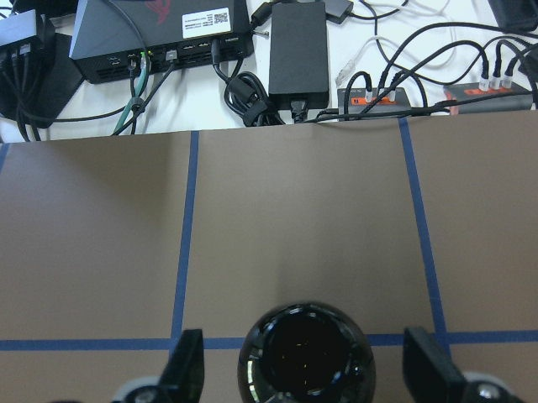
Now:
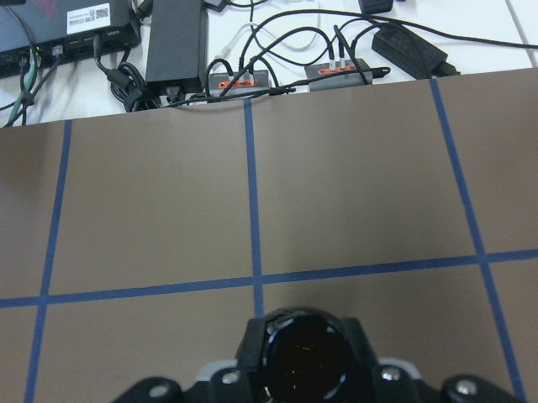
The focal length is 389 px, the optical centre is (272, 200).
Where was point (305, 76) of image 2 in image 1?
[446, 97]
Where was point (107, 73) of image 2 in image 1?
[228, 82]
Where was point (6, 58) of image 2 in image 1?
[113, 60]
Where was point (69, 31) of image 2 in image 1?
[185, 35]
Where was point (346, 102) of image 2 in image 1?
[522, 128]
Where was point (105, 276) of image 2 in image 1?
[249, 319]
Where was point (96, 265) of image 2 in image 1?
[236, 304]
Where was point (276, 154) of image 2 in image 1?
[445, 183]
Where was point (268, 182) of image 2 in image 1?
[439, 216]
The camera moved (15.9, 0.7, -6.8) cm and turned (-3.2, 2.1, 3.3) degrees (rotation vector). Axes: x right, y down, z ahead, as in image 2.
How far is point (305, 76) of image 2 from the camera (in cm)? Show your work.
Same point in image 1: (446, 97)
Lens distortion: small
Corrected for the turn = (446, 97) rotated by (3.2, -2.1, -3.3) degrees = (425, 66)
Disparity in x = 425 - 305 = 120 px
Pixels from centre = 425 - 272 = 153 px
Depth = (focal length * move right - pixels from centre * move ahead) / disparity = (389 * 15.9 - 153 * (-6.8)) / 120 = (6185.1 - (-1040.4)) / 120 = 7225.5 / 120 = 60.2 cm
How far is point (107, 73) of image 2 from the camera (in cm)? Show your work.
Same point in image 1: (228, 82)
Lens distortion: small
Corrected for the turn = (228, 82) rotated by (3.2, -2.1, -3.3) degrees = (205, 60)
Disparity in x = 205 - 107 = 98 px
Pixels from centre = 205 - 272 = -67 px
Depth = (focal length * move right - pixels from centre * move ahead) / disparity = (389 * 15.9 - (-67) * (-6.8)) / 98 = (6185.1 - 455.6) / 98 = 5729.5 / 98 = 58.5 cm
